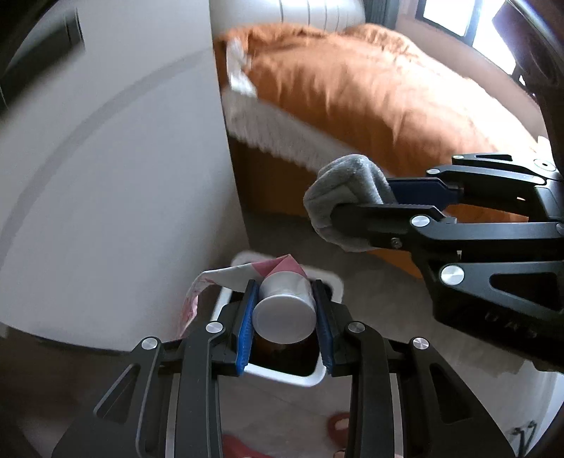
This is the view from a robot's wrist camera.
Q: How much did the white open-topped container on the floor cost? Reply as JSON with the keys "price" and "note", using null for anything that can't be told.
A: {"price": null, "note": "The price can't be told from the photo."}
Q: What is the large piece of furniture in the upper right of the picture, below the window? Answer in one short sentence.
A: It is a bed.
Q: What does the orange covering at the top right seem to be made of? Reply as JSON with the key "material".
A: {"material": "fabric"}
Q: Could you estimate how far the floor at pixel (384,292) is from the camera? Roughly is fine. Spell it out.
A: Fifty-eight centimetres
